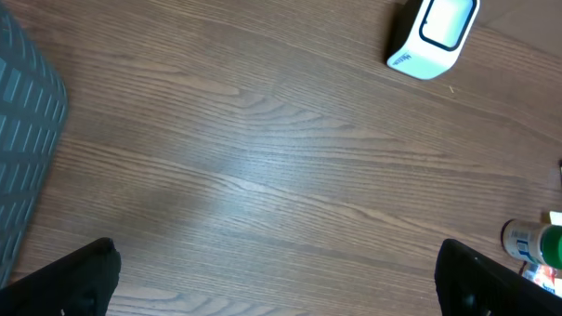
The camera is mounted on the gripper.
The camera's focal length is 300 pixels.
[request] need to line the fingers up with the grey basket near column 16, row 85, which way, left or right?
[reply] left
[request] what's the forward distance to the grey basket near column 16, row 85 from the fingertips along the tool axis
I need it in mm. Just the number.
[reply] 152
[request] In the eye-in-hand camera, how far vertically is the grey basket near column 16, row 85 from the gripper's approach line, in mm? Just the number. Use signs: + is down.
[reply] -17
